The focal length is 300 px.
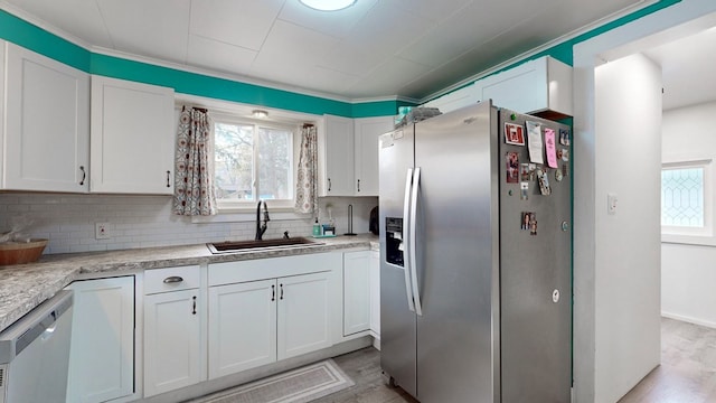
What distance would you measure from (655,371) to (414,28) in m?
3.09

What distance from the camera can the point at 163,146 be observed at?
88.6 inches

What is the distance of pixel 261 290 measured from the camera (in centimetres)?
220

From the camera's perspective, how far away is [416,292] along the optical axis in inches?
71.0

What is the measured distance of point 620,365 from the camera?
6.54 feet

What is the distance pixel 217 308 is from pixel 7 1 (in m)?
2.04

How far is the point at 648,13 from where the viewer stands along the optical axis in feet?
5.23

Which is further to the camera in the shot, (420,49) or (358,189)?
(358,189)

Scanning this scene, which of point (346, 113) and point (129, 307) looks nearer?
point (129, 307)

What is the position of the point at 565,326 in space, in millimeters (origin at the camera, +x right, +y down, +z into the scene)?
(1236, 743, 1813)

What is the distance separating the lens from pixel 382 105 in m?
3.10

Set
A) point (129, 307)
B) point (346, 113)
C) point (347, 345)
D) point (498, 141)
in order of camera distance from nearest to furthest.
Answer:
point (498, 141)
point (129, 307)
point (347, 345)
point (346, 113)

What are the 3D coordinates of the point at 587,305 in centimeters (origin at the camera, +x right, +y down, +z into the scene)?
(136, 61, 180)

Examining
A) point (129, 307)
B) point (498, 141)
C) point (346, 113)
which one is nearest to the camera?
point (498, 141)

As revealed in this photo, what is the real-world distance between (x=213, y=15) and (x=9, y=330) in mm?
1684

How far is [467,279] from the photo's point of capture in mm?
1537

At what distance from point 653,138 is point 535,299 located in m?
1.76

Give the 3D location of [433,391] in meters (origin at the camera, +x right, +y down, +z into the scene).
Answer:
(0.43, 1.09, 1.75)

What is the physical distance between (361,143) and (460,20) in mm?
1511

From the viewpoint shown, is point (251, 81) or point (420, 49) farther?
point (251, 81)

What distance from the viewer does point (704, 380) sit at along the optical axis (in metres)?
2.22

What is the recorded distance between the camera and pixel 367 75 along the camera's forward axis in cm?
259

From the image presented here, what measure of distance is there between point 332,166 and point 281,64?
1023 mm
